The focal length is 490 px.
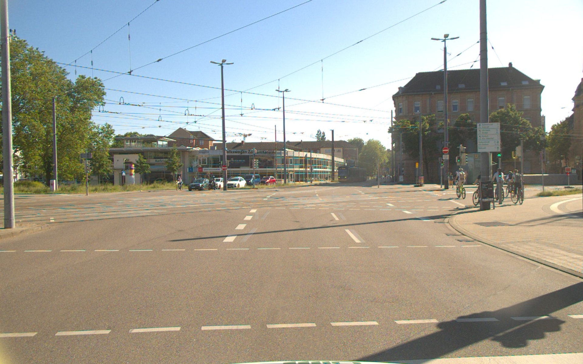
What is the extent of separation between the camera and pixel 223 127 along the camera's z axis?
2164 inches

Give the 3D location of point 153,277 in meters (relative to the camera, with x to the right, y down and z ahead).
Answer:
(-2.23, 1.46, 7.67)

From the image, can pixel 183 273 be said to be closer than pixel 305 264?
Yes

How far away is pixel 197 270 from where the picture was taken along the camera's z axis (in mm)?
8292

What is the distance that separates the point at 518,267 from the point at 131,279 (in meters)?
6.62

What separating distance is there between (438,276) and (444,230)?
7.08 meters

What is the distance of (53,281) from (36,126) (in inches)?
2421

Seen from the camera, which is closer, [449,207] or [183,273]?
[183,273]

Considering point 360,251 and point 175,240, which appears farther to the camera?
point 175,240

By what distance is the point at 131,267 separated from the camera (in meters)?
8.53

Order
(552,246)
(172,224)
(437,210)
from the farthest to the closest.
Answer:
(437,210), (172,224), (552,246)

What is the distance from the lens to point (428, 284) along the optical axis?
7221 millimetres

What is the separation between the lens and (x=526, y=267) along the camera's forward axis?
8.72 m

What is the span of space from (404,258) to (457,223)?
7.86 metres

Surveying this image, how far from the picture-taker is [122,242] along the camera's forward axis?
1187 centimetres

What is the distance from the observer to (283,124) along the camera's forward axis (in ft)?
251

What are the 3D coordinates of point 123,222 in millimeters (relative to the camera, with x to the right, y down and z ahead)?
(-5907, 1403, 16739)

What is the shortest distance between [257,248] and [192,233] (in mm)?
3562

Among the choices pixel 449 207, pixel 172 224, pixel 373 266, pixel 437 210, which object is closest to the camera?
pixel 373 266

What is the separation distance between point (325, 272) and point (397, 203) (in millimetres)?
18617

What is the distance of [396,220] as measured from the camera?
697 inches

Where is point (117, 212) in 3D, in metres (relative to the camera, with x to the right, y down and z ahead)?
(-7.81, 1.40, 21.40)

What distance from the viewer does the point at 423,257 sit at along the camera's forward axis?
979 centimetres
